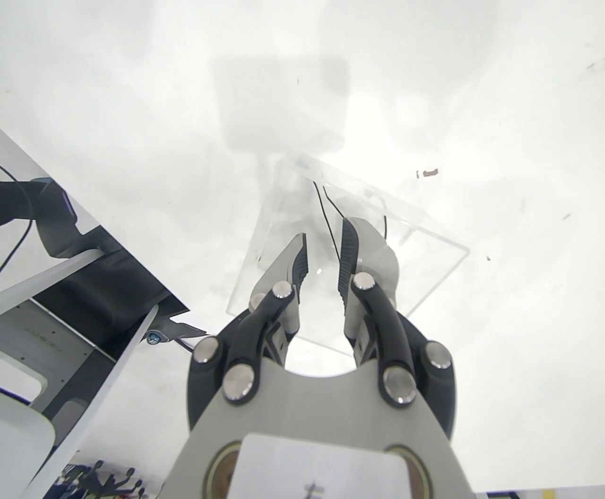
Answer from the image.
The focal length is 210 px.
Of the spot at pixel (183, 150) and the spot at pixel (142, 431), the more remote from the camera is the spot at pixel (142, 431).
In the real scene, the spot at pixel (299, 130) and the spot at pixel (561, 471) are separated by 54.5 cm, point to point.
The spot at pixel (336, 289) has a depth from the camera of 16.2 cm.
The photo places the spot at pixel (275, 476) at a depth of 4.3 cm.
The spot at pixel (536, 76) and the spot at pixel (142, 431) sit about 294.7 cm from each other.
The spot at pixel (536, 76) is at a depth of 9.8 cm.
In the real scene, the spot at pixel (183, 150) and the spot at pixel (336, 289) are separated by 13.6 cm, point to point.
